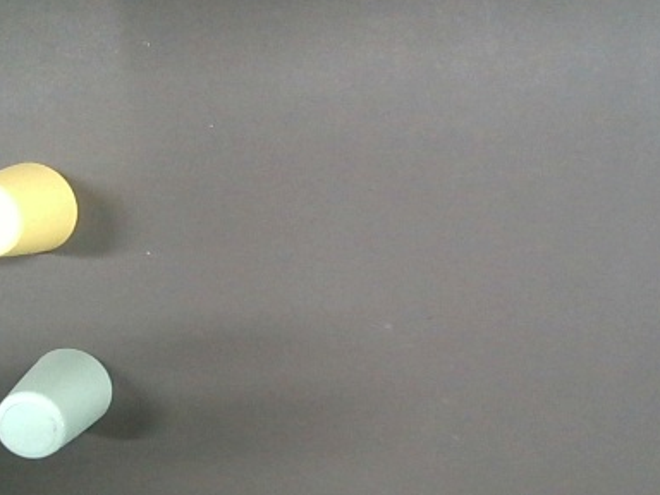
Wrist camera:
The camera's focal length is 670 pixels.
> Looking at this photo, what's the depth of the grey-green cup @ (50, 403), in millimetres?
Estimated at 510 millimetres.
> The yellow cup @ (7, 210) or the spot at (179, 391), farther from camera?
The spot at (179, 391) is further away.
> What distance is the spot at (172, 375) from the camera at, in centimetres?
It's roughly 59.3 centimetres from the lens.
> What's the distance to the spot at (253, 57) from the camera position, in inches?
I'd estimate 21.6 inches.
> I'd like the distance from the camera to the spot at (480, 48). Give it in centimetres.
54.6 centimetres, roughly.
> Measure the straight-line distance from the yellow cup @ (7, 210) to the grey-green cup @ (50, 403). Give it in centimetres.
About 15.1 centimetres apart.
